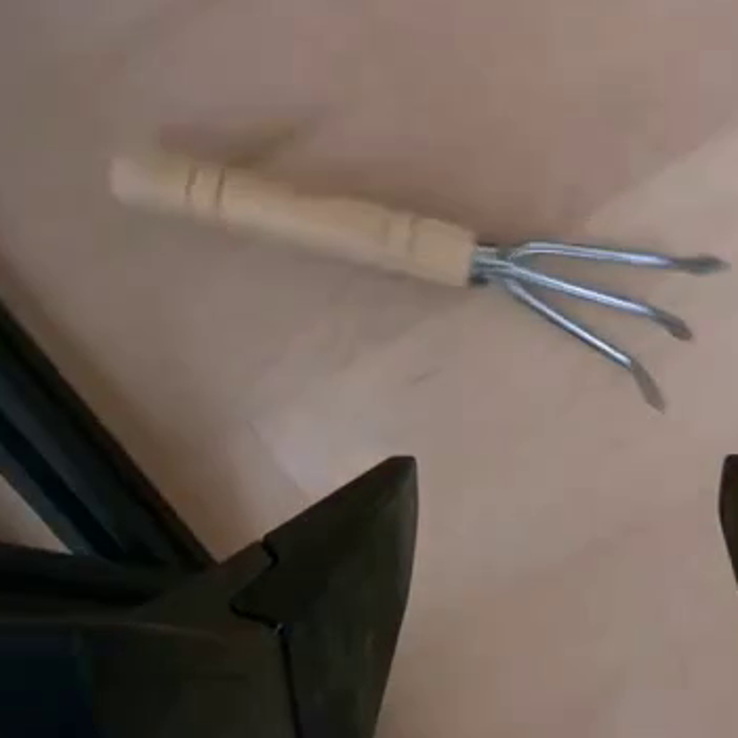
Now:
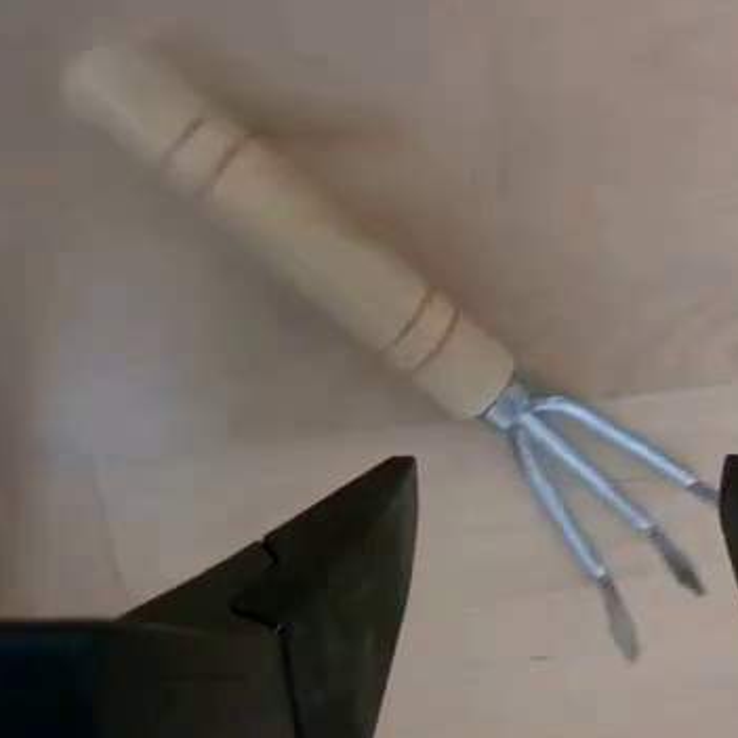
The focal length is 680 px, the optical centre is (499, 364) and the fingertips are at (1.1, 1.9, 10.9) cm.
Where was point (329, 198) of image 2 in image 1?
[293, 185]
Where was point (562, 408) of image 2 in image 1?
[534, 251]
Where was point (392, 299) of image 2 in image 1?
[364, 227]
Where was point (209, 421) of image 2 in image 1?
[303, 360]
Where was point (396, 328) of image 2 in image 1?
[375, 244]
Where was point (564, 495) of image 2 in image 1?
[573, 313]
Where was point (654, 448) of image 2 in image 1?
[627, 250]
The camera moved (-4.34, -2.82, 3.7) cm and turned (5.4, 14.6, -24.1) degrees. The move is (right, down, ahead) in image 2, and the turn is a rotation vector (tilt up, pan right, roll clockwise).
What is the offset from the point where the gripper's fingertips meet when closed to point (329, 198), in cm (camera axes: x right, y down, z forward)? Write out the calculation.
Same point in image 1: (293, 185)
Lens distortion: small
Corrected for the turn = (293, 185) rotated by (-5.4, -14.6, 24.1) degrees = (187, 126)
Shift in x = 187 - 329 = -142 px
Pixels from centre = 187 - 499 = -312 px
Depth = (focal length * move right - pixels from centre * move ahead) / shift = (680 * (-4.34) - (-312) * 3.7) / (-142) = (-2951.2 - (-1154.4)) / (-142) = -1796.8 / (-142) = 12.7 cm
Right of the camera = (x - centre x) * depth / focal length = (329 - 499) * 12.7 / 680 = -3.2 cm
Down from the camera = (y - centre y) * depth / focal length = (198 - 364) * 12.7 / 680 = -3.1 cm
Offset = (right, down, depth) - fingertips = (-3.2, -3.1, 12.7) - (1.1, 1.9, 10.9) = (-4.3, -5.0, 1.8) cm
Between the fingers? no
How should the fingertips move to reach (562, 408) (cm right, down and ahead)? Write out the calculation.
Same point in image 1: (534, 251)
Lens distortion: small
Corrected for the turn = (534, 251) rotated by (-5.4, -14.6, 24.1) degrees = (395, 302)
Shift in x = 395 - 562 = -167 px
Pixels from centre = 395 - 499 = -104 px
Depth = (focal length * move right - pixels from centre * move ahead) / shift = (680 * (-4.34) - (-104) * 3.7) / (-167) = (-2951.2 - (-384.8)) / (-167) = -2566.4 / (-167) = 15.4 cm
Right of the camera = (x - centre x) * depth / focal length = (562 - 499) * 15.4 / 680 = 1.4 cm
Down from the camera = (y - centre y) * depth / focal length = (408 - 364) * 15.4 / 680 = 1.0 cm
Offset = (right, down, depth) - fingertips = (1.4, 1.0, 15.4) - (1.1, 1.9, 10.9) = (0.3, -0.9, 4.5) cm
Between the fingers? no
